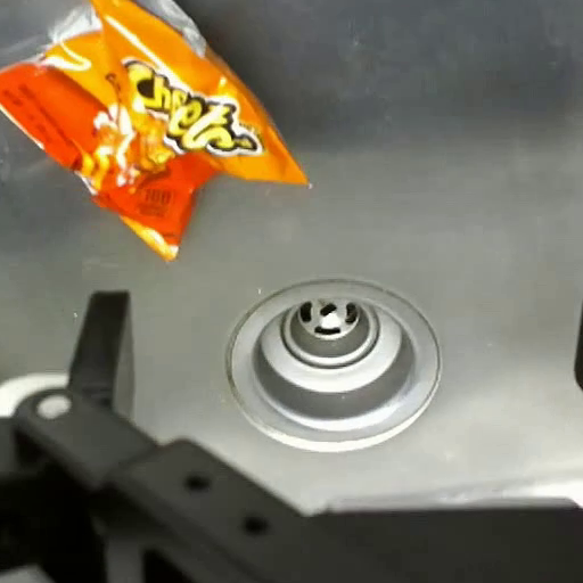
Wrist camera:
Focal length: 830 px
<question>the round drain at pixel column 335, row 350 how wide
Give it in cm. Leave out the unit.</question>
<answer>11.4</answer>
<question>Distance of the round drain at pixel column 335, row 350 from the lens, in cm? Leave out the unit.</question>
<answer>48.9</answer>
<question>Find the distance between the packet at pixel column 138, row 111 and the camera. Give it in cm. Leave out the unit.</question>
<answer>35.0</answer>
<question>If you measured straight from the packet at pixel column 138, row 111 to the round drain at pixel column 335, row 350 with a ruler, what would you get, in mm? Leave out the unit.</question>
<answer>213</answer>
